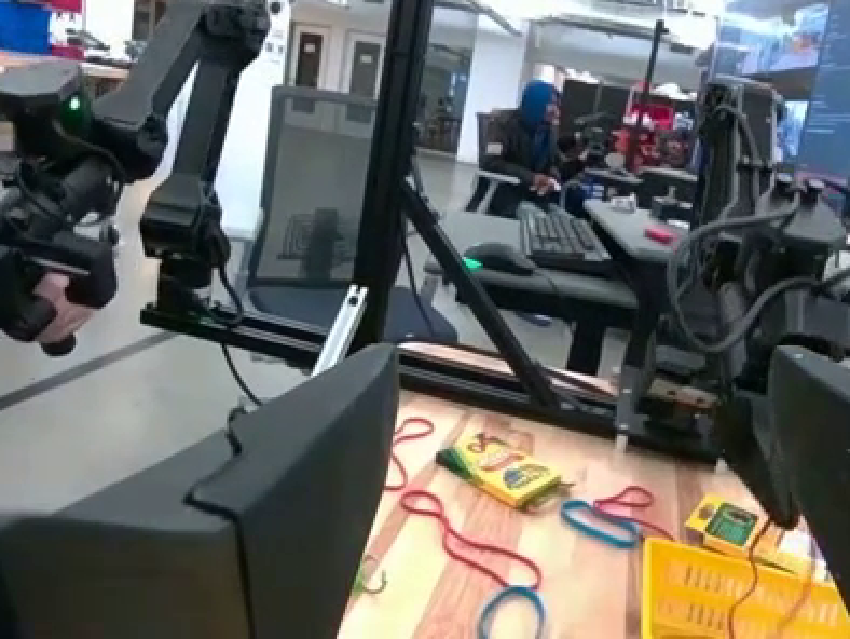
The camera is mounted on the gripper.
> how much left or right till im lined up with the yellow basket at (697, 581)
right by 11.4 centimeters
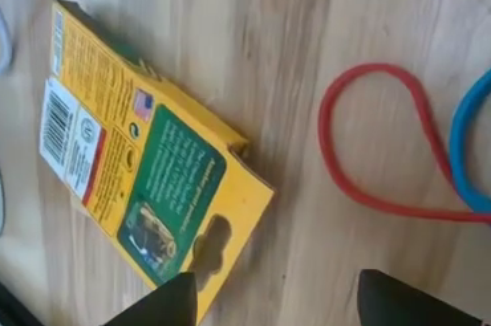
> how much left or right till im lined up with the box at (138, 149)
left by 4.7 centimeters
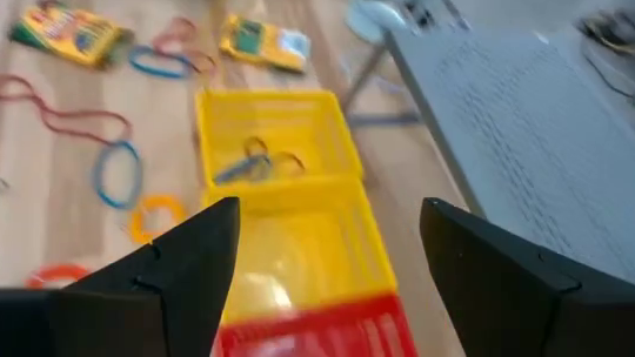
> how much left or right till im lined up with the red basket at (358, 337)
right by 4.7 centimeters
